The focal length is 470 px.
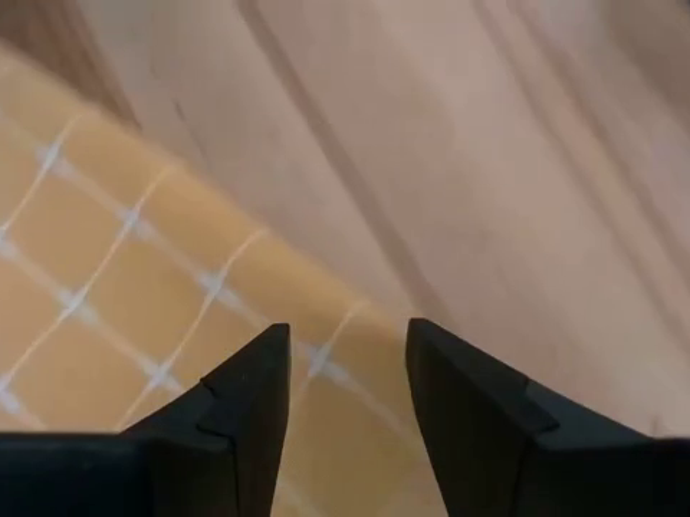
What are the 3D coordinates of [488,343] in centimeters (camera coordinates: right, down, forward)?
(4.1, 2.5, 13.8)

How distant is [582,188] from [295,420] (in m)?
0.113

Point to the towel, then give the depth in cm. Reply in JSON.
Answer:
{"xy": [19, 287], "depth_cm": 13.7}

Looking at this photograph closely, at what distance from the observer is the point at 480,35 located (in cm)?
16.5

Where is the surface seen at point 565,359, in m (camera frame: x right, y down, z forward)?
(0.063, 0.029, 0.138)

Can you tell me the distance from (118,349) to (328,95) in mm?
105

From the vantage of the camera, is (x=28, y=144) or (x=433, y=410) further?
(x=28, y=144)

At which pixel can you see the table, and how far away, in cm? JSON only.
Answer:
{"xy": [538, 171], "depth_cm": 15.2}

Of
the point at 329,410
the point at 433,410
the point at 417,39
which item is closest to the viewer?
the point at 433,410

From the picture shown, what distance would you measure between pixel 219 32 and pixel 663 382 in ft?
0.586

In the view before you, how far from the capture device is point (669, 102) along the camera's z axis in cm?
16.1

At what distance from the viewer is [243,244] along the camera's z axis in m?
0.142

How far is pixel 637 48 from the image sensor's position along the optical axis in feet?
0.544

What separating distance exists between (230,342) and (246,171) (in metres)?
0.054

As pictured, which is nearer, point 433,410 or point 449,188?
point 433,410

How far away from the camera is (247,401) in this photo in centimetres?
6.7

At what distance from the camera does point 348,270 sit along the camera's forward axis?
0.141m

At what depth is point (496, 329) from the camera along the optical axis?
13.9 centimetres

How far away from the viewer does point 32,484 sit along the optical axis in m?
0.035
